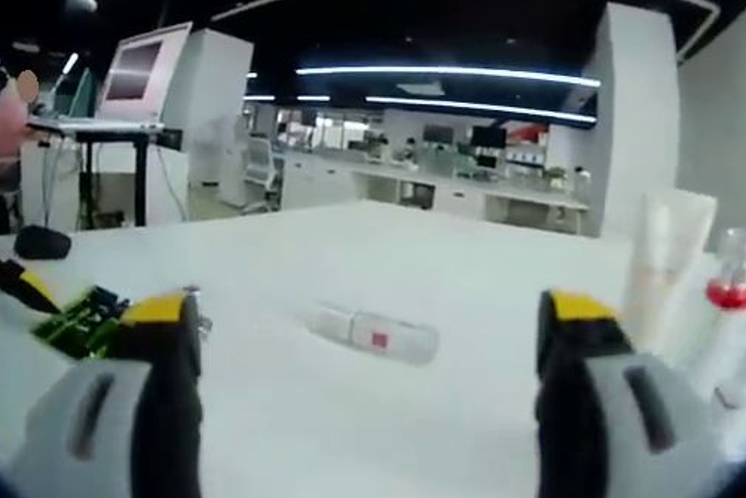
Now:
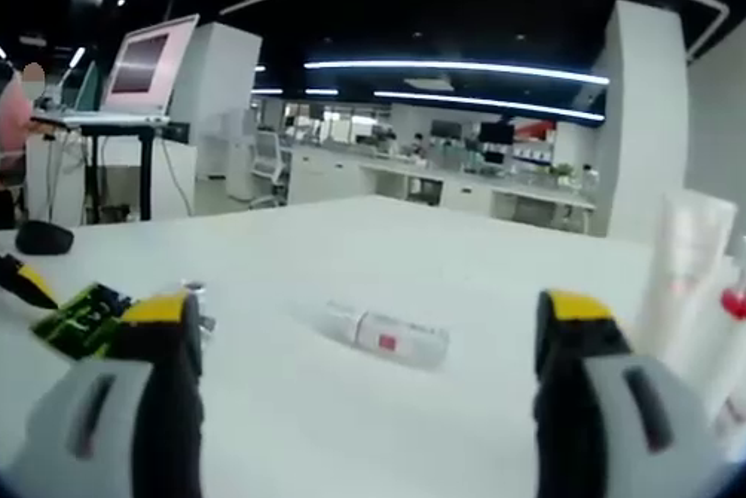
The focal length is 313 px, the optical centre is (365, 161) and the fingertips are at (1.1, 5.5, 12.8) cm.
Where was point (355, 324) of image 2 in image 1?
[348, 323]
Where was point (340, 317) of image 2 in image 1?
[333, 316]
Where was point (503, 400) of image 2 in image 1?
[494, 395]
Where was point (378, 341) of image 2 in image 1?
[370, 339]
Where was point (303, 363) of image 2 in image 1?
[298, 361]
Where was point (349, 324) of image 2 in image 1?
[342, 323]
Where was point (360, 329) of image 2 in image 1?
[353, 328]
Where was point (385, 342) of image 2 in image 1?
[377, 340]
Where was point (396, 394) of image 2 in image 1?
[388, 390]
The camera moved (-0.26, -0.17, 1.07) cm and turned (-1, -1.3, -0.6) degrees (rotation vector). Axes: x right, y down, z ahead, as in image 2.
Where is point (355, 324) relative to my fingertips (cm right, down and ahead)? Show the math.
In image 1: (348, 323)
Lens distortion: too large to triangulate
Depth by eye ≈ 25.6 cm
Right of the camera ≈ -0.9 cm
Down from the camera ≈ 14.8 cm
From the fingertips = (right, down, depth) - fingertips = (-0.9, 14.8, 25.6) - (1.1, 5.5, 12.8) = (-2.0, 9.3, 12.8) cm
Would the fingertips close on that exact spot? no
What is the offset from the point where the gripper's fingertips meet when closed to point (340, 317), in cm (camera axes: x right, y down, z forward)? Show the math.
In image 1: (333, 316)
Lens distortion: too large to triangulate
Depth by eye ≈ 26.7 cm
Right of the camera ≈ -2.3 cm
Down from the camera ≈ 14.6 cm
From the fingertips = (right, down, depth) - fingertips = (-2.3, 14.6, 26.7) - (1.1, 5.5, 12.8) = (-3.4, 9.1, 13.9) cm
Would the fingertips close on that exact spot? no
